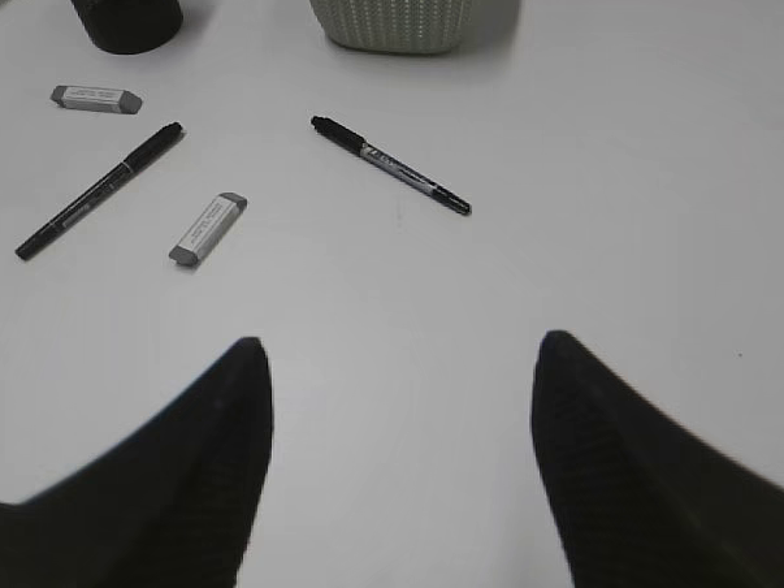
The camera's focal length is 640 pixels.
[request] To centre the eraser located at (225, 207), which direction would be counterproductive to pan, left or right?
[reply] Right.
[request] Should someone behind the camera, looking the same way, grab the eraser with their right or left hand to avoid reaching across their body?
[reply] Left.
